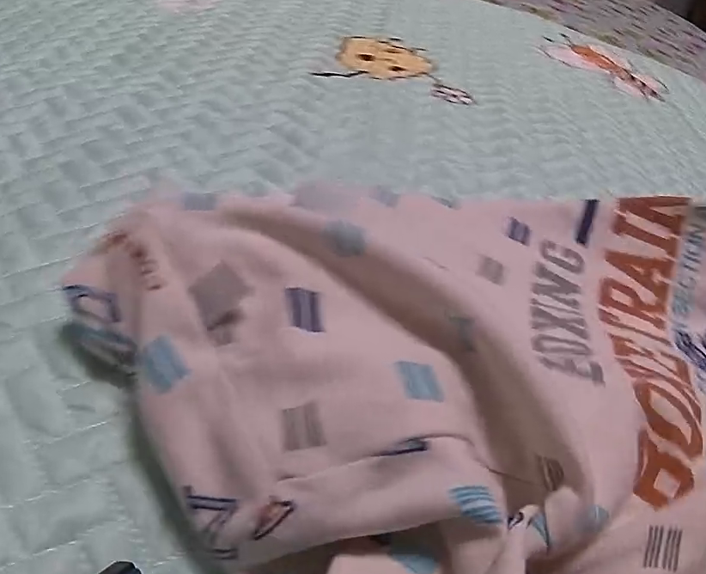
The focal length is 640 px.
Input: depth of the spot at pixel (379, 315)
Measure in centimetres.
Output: 17.1 centimetres
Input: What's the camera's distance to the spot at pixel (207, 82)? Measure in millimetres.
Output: 370 millimetres
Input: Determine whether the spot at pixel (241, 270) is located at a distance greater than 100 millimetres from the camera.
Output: Yes
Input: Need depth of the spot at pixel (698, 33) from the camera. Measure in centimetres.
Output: 126.3 centimetres
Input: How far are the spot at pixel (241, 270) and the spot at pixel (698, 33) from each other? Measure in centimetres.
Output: 150.3 centimetres
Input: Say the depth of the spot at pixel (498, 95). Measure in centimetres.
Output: 45.8 centimetres
